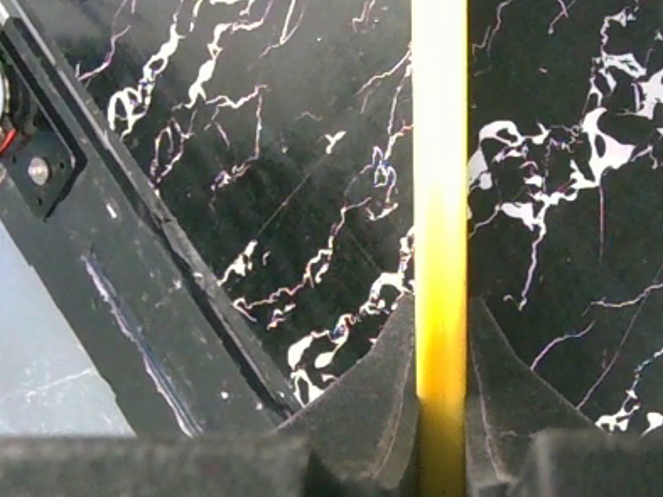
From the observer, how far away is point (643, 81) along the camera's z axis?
11.43 inches

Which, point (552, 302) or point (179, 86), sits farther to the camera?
point (179, 86)

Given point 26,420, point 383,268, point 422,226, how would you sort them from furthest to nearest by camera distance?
point 26,420 > point 383,268 > point 422,226

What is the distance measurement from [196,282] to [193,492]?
0.466m

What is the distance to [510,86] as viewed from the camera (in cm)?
32.9

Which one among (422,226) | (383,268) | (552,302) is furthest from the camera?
(383,268)

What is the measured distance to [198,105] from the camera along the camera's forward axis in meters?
0.456

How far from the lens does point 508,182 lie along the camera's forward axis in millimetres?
338

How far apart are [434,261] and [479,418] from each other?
0.019m

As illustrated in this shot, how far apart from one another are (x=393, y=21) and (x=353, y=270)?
135mm

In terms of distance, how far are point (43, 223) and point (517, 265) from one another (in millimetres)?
379

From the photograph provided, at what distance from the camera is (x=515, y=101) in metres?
0.329

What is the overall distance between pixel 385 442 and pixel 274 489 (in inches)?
1.66

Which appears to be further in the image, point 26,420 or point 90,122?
point 26,420

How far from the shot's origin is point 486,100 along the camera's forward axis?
33.8 centimetres

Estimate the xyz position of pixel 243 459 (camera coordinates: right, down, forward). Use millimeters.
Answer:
(-4, 10, 36)

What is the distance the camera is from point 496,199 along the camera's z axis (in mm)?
344

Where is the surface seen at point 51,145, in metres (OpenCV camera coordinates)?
(-0.192, -0.073, 0.546)

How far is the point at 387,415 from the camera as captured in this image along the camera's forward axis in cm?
8.6

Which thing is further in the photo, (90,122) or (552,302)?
(90,122)

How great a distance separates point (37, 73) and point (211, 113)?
17.1 cm

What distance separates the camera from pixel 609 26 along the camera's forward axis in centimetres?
29.5

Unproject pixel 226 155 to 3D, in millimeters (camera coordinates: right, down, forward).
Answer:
(-60, -56, 449)
